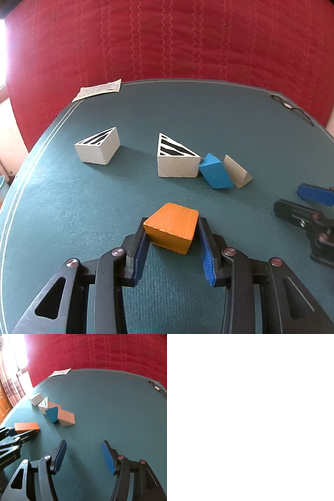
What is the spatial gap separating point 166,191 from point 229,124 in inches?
7.04

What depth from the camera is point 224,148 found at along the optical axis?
0.679 ft

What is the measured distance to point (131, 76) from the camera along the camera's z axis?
1.557 ft

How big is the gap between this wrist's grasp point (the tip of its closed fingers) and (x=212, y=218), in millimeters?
35

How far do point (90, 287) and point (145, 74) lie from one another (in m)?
0.56

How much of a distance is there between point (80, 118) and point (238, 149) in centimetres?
30.6

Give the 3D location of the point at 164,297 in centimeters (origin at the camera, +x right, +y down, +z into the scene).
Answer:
(-0.4, 9.4, 8.8)

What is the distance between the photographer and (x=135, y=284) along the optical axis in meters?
0.06

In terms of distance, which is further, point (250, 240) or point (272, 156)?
point (272, 156)

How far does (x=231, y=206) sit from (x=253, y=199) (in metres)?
0.03

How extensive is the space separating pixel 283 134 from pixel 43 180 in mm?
418

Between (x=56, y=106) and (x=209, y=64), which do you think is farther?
(x=56, y=106)

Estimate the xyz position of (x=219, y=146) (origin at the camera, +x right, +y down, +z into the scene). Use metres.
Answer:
(0.073, -0.030, 0.211)

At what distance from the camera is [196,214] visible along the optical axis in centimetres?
11.5

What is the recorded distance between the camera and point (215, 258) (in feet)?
0.22

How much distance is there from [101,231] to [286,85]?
78.8 centimetres

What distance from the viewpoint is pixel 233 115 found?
28.3cm

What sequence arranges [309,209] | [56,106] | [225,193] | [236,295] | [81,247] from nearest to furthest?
[236,295], [309,209], [81,247], [225,193], [56,106]

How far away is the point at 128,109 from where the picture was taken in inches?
11.86

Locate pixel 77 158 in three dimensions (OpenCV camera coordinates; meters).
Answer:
(-0.125, -0.013, 0.199)

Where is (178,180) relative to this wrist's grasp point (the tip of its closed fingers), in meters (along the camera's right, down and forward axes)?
(0.005, -0.032, 0.041)

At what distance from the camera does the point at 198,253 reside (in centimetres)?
11.2

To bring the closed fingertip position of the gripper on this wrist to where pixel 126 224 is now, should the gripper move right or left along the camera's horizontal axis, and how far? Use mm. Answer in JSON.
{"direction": "left", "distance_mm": 43}

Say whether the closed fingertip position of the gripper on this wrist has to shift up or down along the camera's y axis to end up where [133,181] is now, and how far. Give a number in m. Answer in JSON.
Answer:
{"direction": "up", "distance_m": 0.030}

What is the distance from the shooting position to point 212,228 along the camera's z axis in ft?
0.42

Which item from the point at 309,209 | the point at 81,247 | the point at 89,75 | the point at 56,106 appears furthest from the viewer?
the point at 56,106
